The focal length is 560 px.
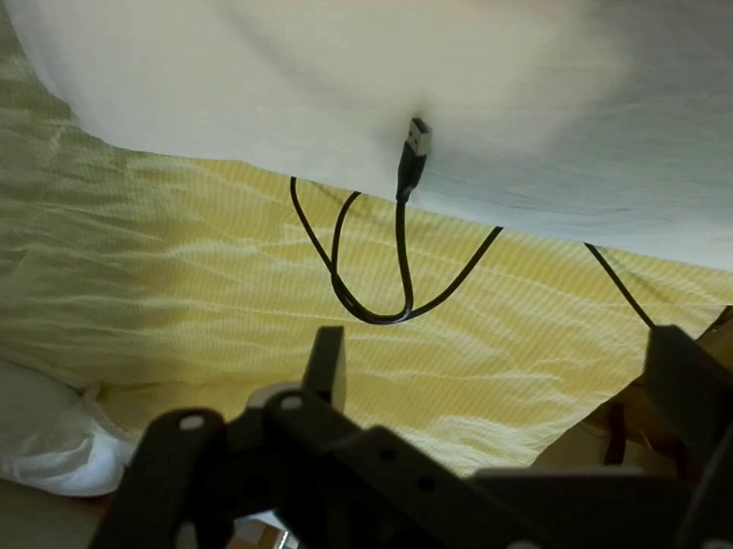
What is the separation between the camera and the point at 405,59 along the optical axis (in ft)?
0.75

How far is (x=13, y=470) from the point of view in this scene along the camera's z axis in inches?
43.30

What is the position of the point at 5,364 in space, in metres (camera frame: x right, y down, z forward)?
(-0.675, 0.169, 1.086)

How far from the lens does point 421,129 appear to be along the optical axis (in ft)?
0.83

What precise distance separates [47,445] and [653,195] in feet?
3.70

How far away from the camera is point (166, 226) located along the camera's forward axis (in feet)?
2.22

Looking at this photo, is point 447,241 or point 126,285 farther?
point 126,285

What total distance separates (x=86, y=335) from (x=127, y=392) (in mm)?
140

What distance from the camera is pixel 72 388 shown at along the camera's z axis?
1081mm

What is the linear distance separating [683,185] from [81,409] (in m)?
1.10

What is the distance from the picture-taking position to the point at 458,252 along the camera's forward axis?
0.53 metres

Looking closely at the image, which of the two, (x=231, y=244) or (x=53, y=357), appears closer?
(x=231, y=244)

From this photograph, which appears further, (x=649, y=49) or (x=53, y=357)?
(x=53, y=357)

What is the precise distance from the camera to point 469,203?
0.945ft

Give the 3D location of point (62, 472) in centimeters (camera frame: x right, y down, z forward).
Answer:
(-57.1, 37.4, 108.4)

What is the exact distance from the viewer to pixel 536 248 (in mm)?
496

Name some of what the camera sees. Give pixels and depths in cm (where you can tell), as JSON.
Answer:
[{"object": "yellow blanket", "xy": [206, 268], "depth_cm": 70.3}, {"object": "white pillow", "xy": [511, 100], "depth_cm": 22.4}, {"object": "black cable", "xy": [381, 319]}]

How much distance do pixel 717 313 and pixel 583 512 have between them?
487 millimetres
